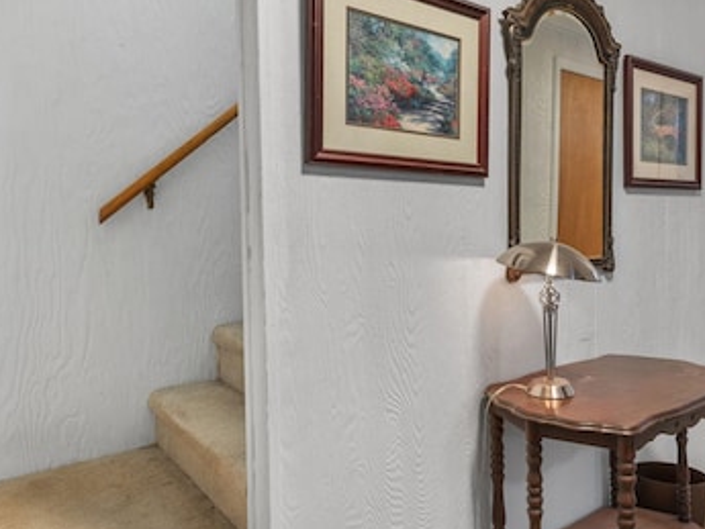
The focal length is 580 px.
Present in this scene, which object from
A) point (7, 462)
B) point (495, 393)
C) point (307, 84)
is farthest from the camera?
point (7, 462)

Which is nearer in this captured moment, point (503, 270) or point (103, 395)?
point (503, 270)

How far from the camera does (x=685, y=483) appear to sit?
200 centimetres

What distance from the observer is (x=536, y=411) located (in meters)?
1.50

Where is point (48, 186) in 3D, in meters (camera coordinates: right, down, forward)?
(-0.96, -0.26, 2.05)

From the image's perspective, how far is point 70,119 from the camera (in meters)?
2.07

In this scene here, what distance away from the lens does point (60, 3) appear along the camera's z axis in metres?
2.03

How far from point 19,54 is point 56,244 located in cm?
61

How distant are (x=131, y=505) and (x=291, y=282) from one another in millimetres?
906

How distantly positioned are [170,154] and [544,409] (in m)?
1.58

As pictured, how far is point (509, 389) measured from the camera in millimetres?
1719

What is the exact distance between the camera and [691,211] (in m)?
2.38

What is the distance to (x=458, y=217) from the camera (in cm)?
167

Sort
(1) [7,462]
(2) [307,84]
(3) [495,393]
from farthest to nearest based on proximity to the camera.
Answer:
(1) [7,462] > (3) [495,393] > (2) [307,84]

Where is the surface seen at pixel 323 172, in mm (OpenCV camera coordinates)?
(-60, -226, 1435)

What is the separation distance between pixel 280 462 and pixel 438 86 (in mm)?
1035

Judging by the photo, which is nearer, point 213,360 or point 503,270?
point 503,270

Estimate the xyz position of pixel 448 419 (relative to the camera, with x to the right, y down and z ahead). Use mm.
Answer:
(283, 438, 1673)

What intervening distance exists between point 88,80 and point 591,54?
5.71 ft

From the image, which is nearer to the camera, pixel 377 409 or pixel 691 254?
pixel 377 409

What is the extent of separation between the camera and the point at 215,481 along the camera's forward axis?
178 centimetres

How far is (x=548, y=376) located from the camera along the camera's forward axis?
163 centimetres

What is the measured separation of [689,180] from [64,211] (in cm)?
240
